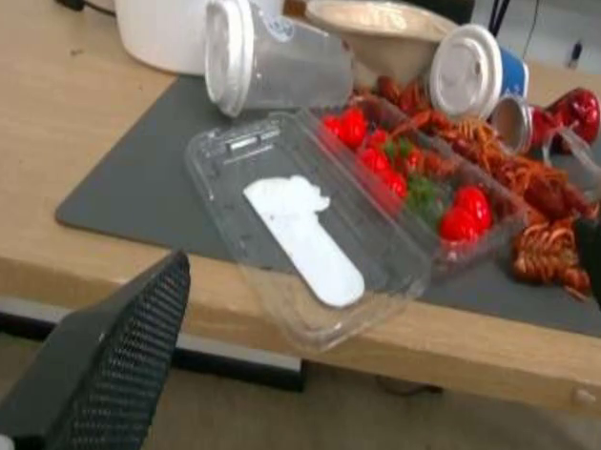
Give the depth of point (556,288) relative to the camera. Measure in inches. 12.4 inches
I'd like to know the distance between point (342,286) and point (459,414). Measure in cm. 105.1 centimetres
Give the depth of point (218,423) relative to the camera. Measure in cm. 110.7 centimetres
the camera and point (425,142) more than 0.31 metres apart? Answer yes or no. yes
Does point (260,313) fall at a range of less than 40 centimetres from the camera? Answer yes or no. yes
